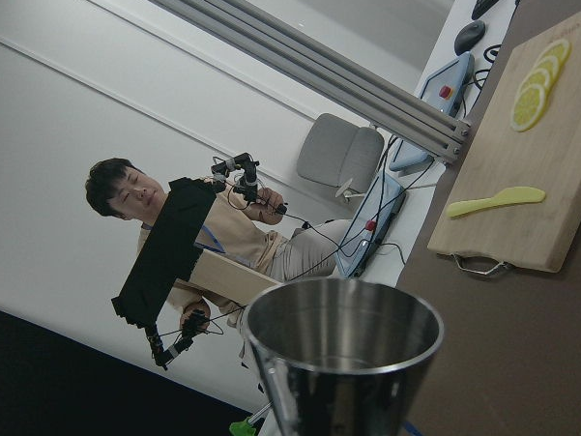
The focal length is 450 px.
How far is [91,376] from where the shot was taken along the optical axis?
2304 mm

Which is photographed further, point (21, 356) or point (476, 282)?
point (21, 356)

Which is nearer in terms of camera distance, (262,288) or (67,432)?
(262,288)

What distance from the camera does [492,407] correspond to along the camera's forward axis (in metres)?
0.412

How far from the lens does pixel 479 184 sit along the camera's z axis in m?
0.579

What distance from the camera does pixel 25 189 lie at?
93.03 inches

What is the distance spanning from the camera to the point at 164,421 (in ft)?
7.690

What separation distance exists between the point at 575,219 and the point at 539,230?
0.109 ft

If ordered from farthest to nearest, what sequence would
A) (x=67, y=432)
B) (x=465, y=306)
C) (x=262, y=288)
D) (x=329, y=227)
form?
(x=67, y=432) > (x=329, y=227) > (x=262, y=288) > (x=465, y=306)

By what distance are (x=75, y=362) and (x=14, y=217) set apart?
81.4 cm

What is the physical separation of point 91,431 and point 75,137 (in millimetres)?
1523

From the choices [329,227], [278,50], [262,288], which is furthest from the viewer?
[329,227]

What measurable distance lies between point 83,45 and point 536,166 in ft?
8.421

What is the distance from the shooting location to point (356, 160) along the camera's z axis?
2.505 m

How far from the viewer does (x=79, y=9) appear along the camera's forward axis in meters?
2.468

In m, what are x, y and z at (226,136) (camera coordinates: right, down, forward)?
(-0.365, -0.465, 2.585)

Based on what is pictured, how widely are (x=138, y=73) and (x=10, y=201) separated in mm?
952

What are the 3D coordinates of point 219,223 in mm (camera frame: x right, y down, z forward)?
(-277, 23, 1773)

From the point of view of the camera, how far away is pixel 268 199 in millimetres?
1478

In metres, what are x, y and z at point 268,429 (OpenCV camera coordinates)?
(-0.065, 0.620, 1.310)

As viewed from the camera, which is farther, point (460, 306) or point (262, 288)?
point (262, 288)

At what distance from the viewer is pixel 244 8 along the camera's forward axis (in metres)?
0.650

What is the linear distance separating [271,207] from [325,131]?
1199 mm
